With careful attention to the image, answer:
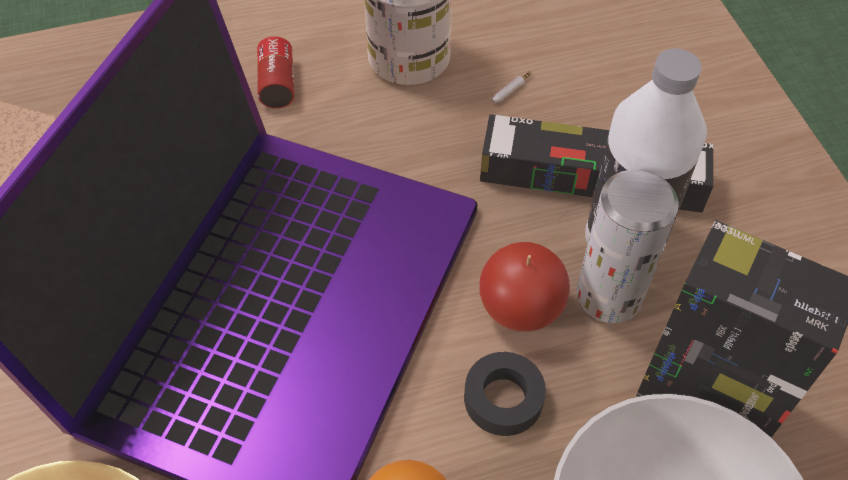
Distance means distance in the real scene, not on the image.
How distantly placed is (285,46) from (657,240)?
1.344 feet

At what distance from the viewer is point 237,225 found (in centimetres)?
78.0

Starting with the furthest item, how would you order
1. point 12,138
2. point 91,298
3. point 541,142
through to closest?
point 541,142 > point 12,138 > point 91,298

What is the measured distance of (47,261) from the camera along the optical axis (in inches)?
24.11

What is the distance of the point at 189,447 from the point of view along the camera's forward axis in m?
0.669

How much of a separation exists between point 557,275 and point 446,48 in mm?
276

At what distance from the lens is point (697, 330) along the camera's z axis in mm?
601

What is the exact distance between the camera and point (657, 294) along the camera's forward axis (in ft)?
2.481

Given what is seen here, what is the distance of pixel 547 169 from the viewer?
791mm

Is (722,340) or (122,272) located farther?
(122,272)

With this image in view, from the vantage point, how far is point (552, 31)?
92.7cm

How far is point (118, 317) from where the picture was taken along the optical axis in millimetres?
696

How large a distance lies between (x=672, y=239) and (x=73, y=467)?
49.7cm

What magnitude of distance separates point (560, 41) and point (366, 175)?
25.4 cm

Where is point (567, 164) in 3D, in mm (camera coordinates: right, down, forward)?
(119, -63, 783)

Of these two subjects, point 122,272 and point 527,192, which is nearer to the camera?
point 122,272

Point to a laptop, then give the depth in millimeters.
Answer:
(212,270), 753 millimeters

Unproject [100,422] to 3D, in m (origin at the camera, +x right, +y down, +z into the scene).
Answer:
(-0.234, 0.132, 0.681)
